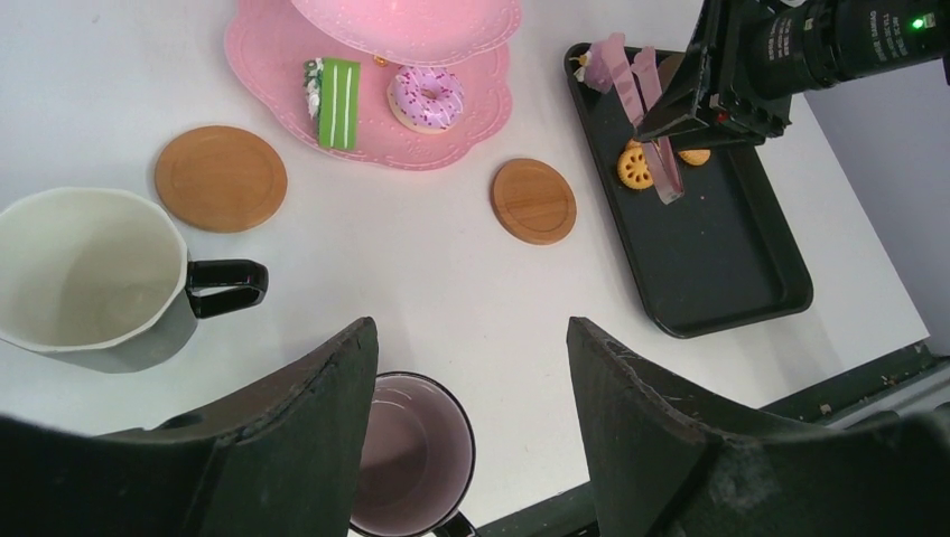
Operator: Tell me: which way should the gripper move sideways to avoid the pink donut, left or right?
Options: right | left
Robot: right
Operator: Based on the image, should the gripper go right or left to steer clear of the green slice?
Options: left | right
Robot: right
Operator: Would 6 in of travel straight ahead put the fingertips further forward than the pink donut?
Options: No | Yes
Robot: No
